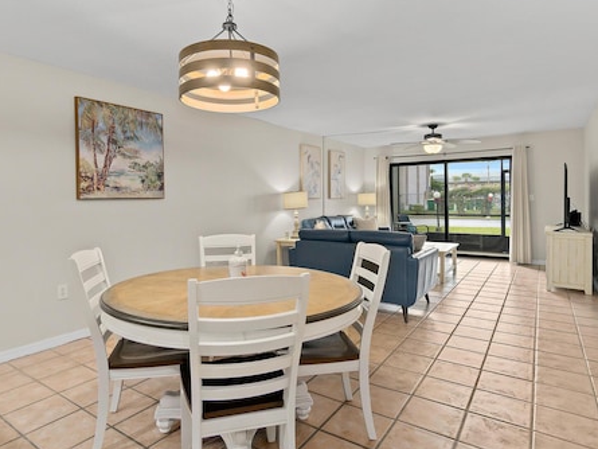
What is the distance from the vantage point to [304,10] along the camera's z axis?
2.13 m

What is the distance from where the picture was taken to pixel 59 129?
9.74ft

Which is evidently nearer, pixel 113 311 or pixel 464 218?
pixel 113 311

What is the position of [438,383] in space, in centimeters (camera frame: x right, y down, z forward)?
(88, 100, 246)

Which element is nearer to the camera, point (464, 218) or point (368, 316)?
point (368, 316)

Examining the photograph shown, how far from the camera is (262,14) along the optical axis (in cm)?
215

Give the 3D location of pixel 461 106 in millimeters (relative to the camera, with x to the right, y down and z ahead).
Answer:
(1996, -1463, 4587)

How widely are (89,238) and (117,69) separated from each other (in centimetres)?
148

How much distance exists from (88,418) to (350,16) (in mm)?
2761

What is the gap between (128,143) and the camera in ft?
11.3

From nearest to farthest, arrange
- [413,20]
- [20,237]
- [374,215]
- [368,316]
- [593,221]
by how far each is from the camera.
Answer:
[368,316] → [413,20] → [20,237] → [593,221] → [374,215]

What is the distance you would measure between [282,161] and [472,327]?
346cm

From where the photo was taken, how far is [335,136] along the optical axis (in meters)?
6.83

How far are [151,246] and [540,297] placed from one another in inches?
174

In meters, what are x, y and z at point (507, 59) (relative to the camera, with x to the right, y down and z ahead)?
(1.70, -1.36, 3.04)

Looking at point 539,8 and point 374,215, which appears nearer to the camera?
point 539,8

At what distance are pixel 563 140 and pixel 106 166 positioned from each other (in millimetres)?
7059

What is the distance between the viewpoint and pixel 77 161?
3.08m

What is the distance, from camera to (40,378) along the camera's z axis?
253cm

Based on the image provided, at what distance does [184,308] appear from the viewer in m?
1.61

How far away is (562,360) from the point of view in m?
2.81

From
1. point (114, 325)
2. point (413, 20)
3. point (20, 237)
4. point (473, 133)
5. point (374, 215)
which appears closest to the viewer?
point (114, 325)

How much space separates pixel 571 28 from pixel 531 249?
16.9 feet
